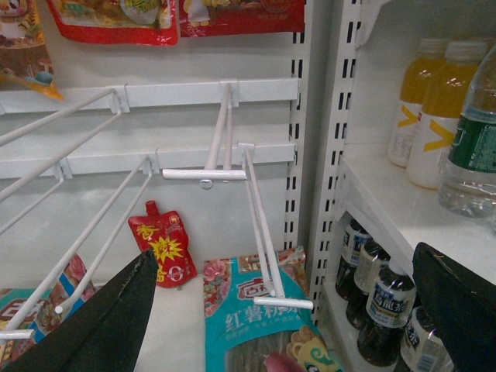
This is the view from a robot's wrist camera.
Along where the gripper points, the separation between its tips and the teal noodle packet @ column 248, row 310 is 26.4 cm.
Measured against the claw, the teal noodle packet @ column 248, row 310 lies left.
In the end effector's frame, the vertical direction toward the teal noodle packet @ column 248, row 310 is down.
